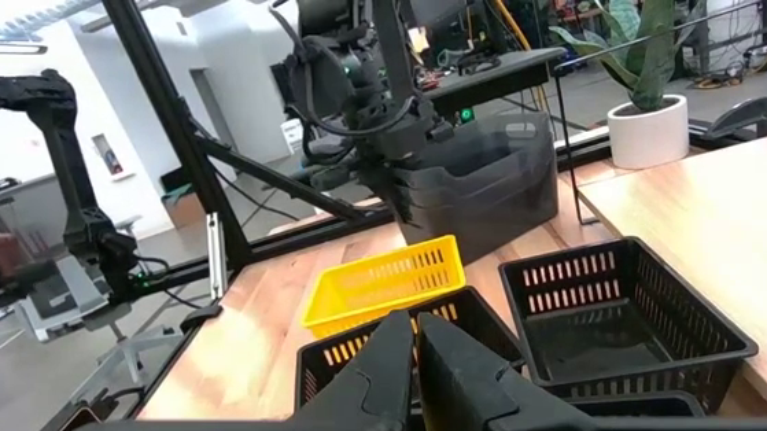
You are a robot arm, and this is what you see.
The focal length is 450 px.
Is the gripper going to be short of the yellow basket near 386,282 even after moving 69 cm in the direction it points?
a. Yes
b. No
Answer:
b
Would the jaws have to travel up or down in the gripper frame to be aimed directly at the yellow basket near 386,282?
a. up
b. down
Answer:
b
